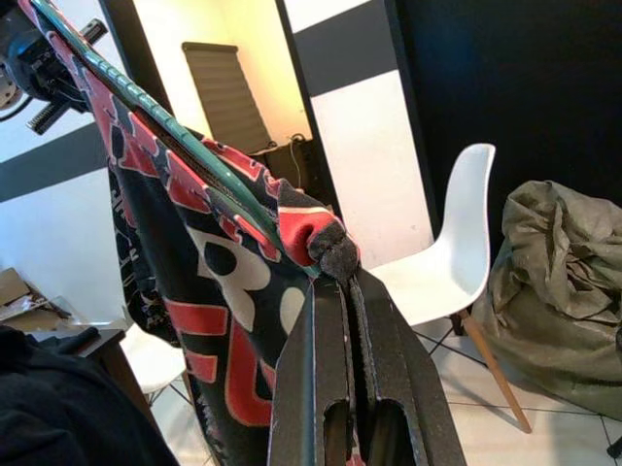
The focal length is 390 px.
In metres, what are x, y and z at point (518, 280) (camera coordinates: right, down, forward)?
(0.574, 0.148, 1.051)

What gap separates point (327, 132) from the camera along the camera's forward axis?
136.2 cm

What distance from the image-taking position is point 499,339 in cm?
110.4

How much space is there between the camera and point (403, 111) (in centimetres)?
122.8

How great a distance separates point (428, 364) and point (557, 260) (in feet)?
3.432

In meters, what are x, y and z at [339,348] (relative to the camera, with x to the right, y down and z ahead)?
(0.006, 0.023, 0.074)

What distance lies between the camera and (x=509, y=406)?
1036mm

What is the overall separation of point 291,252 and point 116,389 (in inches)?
29.89

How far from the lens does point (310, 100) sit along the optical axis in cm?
135.5

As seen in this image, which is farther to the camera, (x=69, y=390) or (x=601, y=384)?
(x=601, y=384)

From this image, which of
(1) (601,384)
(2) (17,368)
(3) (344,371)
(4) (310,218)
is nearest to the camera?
(3) (344,371)

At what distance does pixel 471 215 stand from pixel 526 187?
0.930 ft

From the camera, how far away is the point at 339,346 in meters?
0.075

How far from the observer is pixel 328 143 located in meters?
1.370

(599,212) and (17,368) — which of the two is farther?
(599,212)

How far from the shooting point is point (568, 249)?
948mm

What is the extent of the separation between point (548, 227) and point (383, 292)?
3.703ft

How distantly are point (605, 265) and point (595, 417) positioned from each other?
377 mm

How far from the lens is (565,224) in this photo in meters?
1.013

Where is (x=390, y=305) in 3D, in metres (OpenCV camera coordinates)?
(0.018, 0.017, 0.085)

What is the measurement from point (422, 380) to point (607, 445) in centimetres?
114.4

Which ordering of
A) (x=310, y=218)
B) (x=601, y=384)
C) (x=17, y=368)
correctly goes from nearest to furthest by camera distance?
(x=310, y=218)
(x=17, y=368)
(x=601, y=384)
